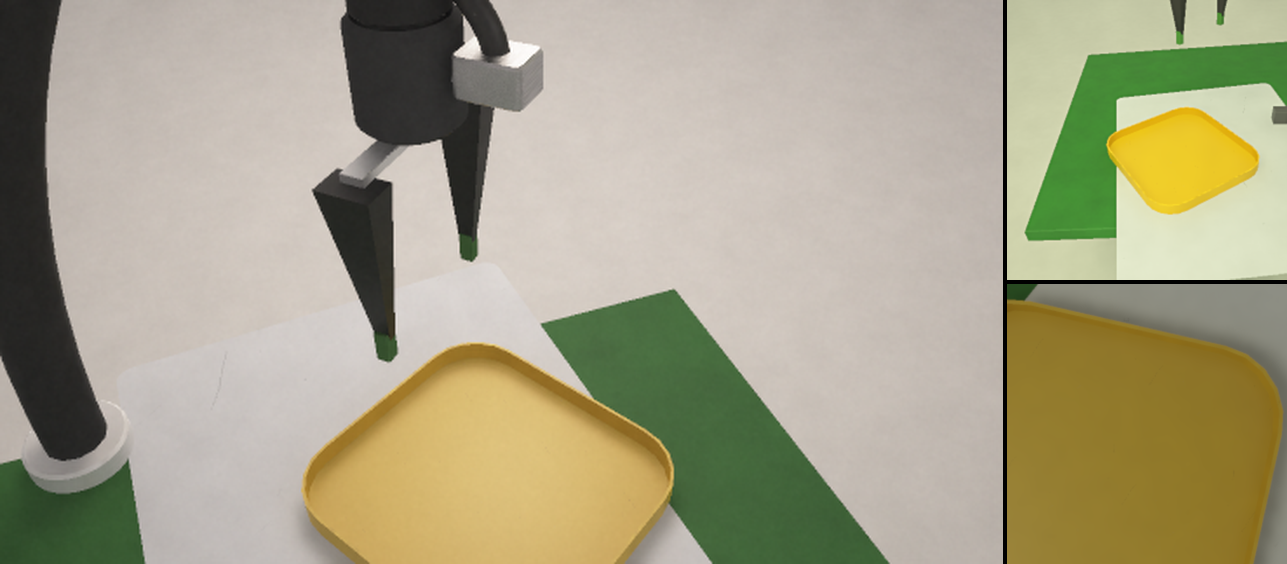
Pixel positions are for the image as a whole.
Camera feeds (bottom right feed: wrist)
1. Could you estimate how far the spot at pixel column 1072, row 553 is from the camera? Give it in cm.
39.7 cm
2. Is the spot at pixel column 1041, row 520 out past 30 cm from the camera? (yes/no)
yes
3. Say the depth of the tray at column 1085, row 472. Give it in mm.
400 mm
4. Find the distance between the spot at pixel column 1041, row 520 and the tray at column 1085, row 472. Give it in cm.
4.7 cm
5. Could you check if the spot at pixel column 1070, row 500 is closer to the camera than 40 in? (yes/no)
yes
